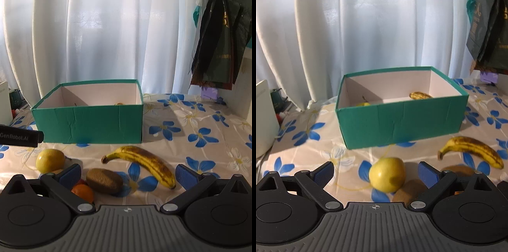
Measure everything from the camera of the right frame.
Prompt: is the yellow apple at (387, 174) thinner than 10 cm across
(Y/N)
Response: Y

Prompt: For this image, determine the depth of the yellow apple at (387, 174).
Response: From the viewpoint of this photo, the yellow apple at (387, 174) is 21.4 cm away.

